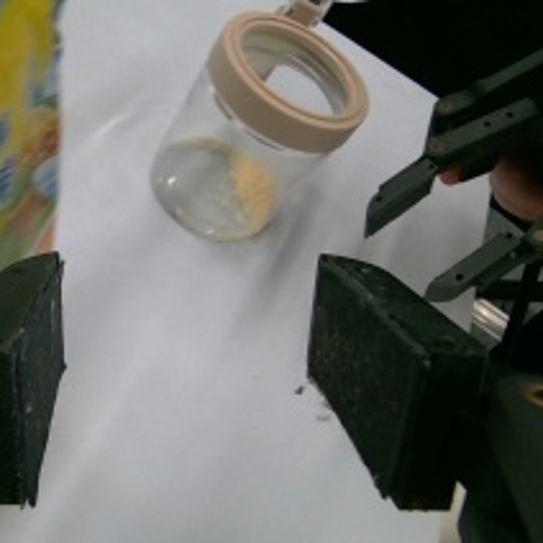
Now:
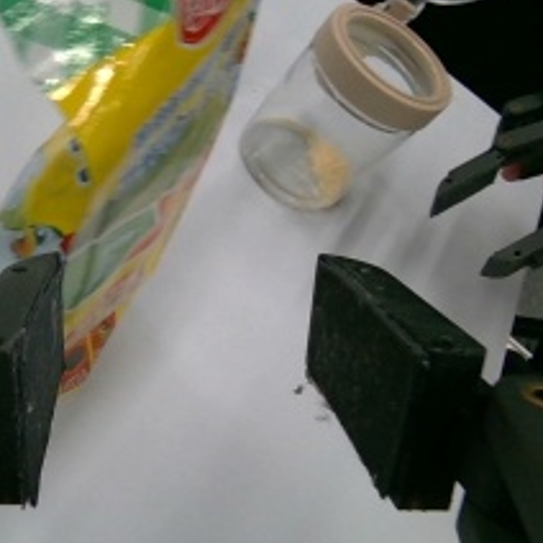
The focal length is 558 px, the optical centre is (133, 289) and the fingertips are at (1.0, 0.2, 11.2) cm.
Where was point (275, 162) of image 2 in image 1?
[192, 190]
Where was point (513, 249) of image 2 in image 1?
[455, 273]
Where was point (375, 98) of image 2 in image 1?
[279, 121]
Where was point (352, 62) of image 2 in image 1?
[249, 83]
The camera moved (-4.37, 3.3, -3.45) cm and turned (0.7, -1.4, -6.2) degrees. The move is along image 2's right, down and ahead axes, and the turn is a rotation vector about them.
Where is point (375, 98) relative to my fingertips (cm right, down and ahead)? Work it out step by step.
Same point in image 1: (279, 121)
Lens distortion: small
With the camera's turn undone = (279, 121) rotated by (-0.7, 1.4, 6.2) degrees = (310, 145)
Parallax in x = 310 - 375 = -65 px
Pixels from centre = 310 - 133 = 177 px
Depth = (focal length · move right - pixels from centre · move ahead) / parallax = (558 · (-4.37) - 177 · (-3.45)) / (-65) = (-2438.46 - (-610.65)) / (-65) = -1827.81 / (-65) = 28.1 cm
Right of the camera = (x - centre x) · depth / focal length = (375 - 133) · 28.1 / 558 = 12.2 cm
Down from the camera = (y - centre y) · depth / focal length = (98 - 289) · 28.1 / 558 = -9.6 cm
From the fingertips = (right, down, depth) - fingertips = (12.2, -9.6, 28.1) - (1.0, 0.2, 11.2) = (11.2, -9.8, 16.9) cm
Would closing now pinch that exact spot? no
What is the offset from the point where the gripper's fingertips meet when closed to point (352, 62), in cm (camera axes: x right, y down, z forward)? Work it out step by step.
Same point in image 1: (249, 83)
Lens distortion: small
With the camera's turn undone = (249, 83) rotated by (-0.7, 1.4, 6.2) degrees = (284, 104)
Parallax in x = 284 - 352 = -68 px
Pixels from centre = 284 - 133 = 151 px
Depth = (focal length · move right - pixels from centre · move ahead) / parallax = (558 · (-4.37) - 151 · (-3.45)) / (-68) = (-2438.46 - (-520.95)) / (-68) = -1917.51 / (-68) = 28.2 cm
Right of the camera ≈ 11.2 cm
Down from the camera ≈ -11.6 cm
From the fingertips = (right, down, depth) - fingertips = (11.2, -11.6, 28.2) - (1.0, 0.2, 11.2) = (10.2, -11.8, 17.0) cm
Would closing now pinch that exact spot? no
